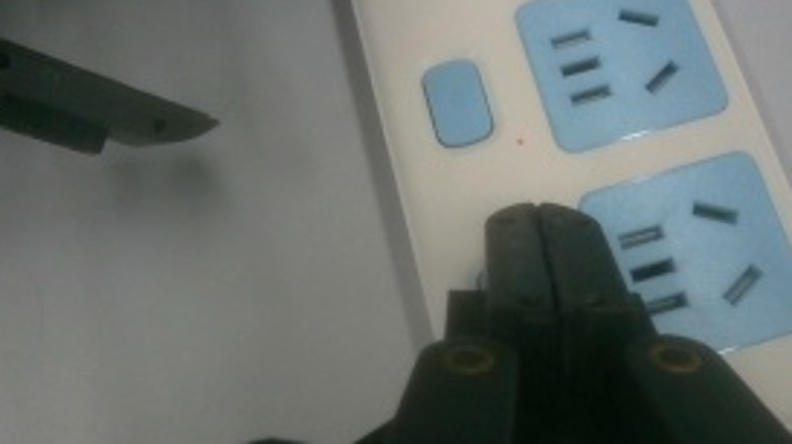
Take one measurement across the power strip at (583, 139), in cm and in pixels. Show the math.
Real span ≈ 6.9 cm
Endpoints: (402, 185), (748, 99)
Span in the image = √((748 - 402)² + (185 - 99)²) = 357 px
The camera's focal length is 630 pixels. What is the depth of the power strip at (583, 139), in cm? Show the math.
Distance = focal length × real span / span in the image = 630 × 6.9 / 357 = 12.2 cm
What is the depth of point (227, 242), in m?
0.151
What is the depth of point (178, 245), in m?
0.152
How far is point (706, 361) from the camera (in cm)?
7.0
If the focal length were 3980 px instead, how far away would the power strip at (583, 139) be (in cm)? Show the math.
Distance = focal length × real span / span in the image = 3980 × 6.9 / 357 = 76.9 cm
